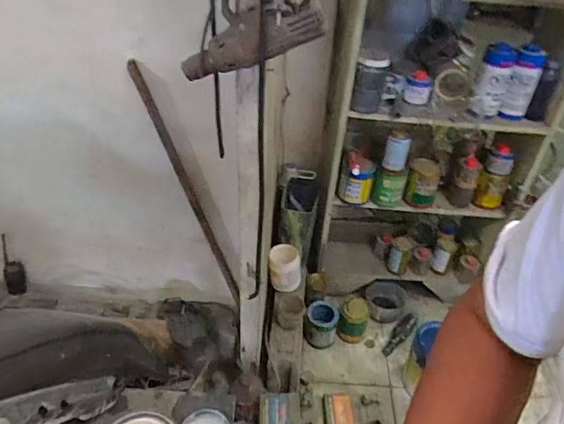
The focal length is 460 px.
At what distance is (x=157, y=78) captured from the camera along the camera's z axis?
1.02 metres

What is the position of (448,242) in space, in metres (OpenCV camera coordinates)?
(0.623, 0.113, 1.696)

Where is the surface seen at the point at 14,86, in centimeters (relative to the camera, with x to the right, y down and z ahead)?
(-63.7, -29.9, 108.7)

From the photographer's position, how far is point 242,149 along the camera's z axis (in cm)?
96.6

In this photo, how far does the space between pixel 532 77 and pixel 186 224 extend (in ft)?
3.65

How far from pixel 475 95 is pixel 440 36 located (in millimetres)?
351

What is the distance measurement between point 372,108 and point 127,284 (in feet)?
3.22

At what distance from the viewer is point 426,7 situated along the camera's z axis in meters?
1.47

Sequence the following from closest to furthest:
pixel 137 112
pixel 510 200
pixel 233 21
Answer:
pixel 233 21, pixel 137 112, pixel 510 200

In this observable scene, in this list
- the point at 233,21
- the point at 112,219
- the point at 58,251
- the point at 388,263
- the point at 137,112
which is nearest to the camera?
the point at 233,21

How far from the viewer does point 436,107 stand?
1.33 m

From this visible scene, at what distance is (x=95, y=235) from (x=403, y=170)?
1.00 m

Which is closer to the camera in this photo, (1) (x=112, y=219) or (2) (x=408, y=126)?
(1) (x=112, y=219)

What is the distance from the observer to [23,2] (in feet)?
2.95

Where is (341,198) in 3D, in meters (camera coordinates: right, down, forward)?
(0.201, -0.048, 1.532)

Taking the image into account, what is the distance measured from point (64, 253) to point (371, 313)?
1.11 metres

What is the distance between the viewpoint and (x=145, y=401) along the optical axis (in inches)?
28.98

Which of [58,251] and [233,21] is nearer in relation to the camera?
[233,21]

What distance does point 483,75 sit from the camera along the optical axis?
1303 mm

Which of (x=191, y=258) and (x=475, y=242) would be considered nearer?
(x=191, y=258)

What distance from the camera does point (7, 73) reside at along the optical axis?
1.06 meters

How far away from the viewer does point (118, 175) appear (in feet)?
4.03

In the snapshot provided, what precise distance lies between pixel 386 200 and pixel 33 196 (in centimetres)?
108.9
